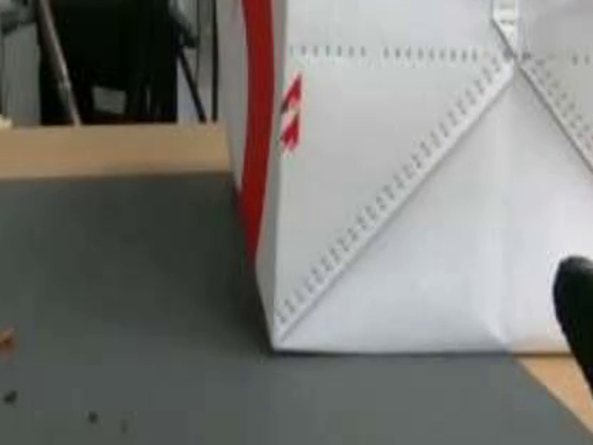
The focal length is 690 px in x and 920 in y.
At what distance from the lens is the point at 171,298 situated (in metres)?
0.344

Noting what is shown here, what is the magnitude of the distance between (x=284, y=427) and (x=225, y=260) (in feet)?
0.518

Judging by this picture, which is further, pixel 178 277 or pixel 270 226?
pixel 178 277

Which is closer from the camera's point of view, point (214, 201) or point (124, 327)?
point (124, 327)

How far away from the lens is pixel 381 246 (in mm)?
288

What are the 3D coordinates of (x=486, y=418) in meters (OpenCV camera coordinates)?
(0.068, 0.053, 0.259)

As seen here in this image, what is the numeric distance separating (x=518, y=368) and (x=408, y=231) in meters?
0.062

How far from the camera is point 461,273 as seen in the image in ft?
0.965

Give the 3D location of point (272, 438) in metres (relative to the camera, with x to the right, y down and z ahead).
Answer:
(-0.009, 0.056, 0.239)

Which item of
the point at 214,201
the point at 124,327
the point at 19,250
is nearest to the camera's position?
the point at 124,327

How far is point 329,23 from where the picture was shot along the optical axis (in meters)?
0.270

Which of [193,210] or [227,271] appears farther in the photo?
[193,210]

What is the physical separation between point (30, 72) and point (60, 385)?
97.54 inches

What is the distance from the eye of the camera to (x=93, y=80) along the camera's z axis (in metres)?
2.674

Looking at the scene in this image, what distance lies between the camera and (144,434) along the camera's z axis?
0.772ft

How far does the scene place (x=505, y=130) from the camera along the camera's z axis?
287 millimetres

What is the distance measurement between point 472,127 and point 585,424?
92 mm

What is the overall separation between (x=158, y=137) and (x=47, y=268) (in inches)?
13.83

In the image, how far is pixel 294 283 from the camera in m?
0.284

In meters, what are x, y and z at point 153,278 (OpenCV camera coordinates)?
(-0.078, 0.023, 0.367)

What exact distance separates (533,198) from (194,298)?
159mm

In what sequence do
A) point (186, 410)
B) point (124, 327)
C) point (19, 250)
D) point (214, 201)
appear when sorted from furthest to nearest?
point (214, 201) → point (19, 250) → point (124, 327) → point (186, 410)

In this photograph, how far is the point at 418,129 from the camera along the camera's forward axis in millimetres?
282
